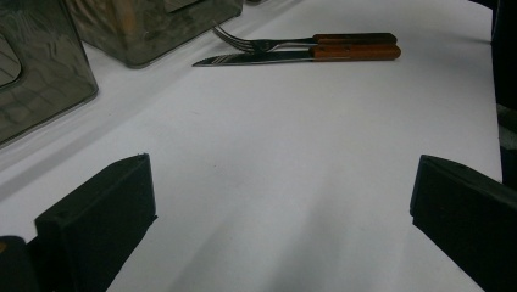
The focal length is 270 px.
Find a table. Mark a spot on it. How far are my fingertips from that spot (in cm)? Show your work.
Where the fingertips would meet: at (281, 163), depth ≈ 11.4 cm
Table: at (274, 122), depth ≈ 18.9 cm
Ahead = object depth - fingertip depth = 18.9 - 11.4 = 7.5 cm
Right of the fingertips ≈ 0.2 cm
Down from the fingertips ≈ -2.4 cm
Total distance = sqrt(ahead^2 + right^2 + down^2) = sqrt(7.5^2 + 0.2^2 + (-2.4)^2) = 7.9 cm
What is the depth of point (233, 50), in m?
0.239
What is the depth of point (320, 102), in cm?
21.0
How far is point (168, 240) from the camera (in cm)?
12.6
